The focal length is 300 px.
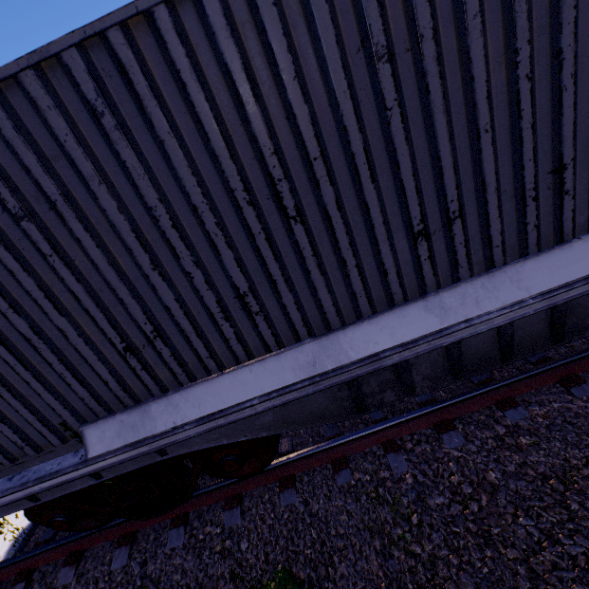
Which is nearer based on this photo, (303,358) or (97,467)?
(303,358)

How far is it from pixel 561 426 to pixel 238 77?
398cm

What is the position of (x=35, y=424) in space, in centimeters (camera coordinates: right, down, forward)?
(-232, 117, 272)

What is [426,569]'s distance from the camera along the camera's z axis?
245cm

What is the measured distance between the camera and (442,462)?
9.83 ft

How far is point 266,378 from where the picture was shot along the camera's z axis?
2565 millimetres

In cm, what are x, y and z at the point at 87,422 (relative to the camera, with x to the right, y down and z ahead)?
(-187, 116, 275)

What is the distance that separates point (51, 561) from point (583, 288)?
6.29 metres

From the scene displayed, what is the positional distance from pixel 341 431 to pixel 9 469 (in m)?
3.41

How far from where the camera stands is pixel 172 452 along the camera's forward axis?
2892 millimetres

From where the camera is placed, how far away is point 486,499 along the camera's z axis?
2.64 metres

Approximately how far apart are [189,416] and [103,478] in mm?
1253

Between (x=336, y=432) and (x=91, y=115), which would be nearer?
(x=91, y=115)

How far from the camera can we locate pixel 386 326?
2.49 meters

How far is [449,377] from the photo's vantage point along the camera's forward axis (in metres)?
2.79

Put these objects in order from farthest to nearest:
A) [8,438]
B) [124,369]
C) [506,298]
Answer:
[8,438] > [124,369] > [506,298]

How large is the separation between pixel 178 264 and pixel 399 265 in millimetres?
1707

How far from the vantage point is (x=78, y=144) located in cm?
189

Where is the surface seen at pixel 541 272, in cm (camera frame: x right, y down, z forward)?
(194, -17, 238)

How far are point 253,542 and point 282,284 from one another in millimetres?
2675

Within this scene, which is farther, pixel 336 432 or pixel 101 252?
pixel 336 432

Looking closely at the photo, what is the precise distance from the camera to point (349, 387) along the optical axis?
2696 millimetres

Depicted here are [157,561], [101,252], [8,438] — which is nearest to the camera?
[101,252]
